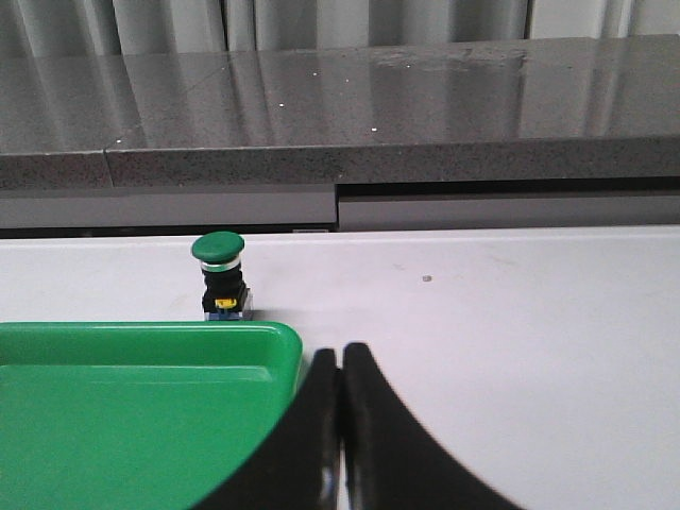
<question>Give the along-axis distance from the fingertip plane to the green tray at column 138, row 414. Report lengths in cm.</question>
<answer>Moving straight along its axis, the tool tip reaches the level of the green tray at column 138, row 414 after 18 centimeters.</answer>
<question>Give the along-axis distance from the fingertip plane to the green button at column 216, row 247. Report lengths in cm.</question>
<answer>Moving straight along its axis, the tool tip reaches the level of the green button at column 216, row 247 after 25 centimeters.</answer>
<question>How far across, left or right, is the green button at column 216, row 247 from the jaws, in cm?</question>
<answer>The left/right gap between the gripper fingers and the green button at column 216, row 247 measures 9 centimeters to the left.</answer>
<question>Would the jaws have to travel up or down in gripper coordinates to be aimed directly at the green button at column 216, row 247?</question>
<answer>In the gripper's own frame, the vertical direction toward the green button at column 216, row 247 is down.</answer>
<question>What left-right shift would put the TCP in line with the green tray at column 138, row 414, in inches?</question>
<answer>To be in line with the green tray at column 138, row 414, the fingertips should slide 5 inches to the left.</answer>
